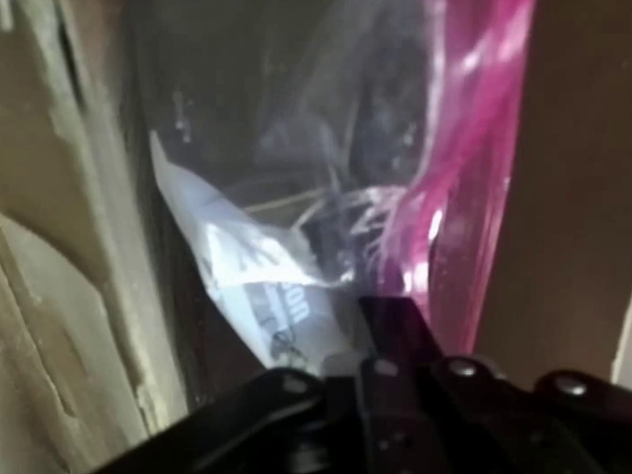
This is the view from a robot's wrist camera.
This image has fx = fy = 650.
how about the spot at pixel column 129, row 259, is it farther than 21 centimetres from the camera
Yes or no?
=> No
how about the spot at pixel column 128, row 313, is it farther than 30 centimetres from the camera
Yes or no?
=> No
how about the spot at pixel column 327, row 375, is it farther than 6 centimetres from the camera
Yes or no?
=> Yes
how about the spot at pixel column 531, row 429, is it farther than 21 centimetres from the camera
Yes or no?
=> No
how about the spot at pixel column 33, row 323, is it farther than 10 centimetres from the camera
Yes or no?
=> Yes
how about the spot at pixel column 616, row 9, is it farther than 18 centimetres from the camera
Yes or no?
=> No
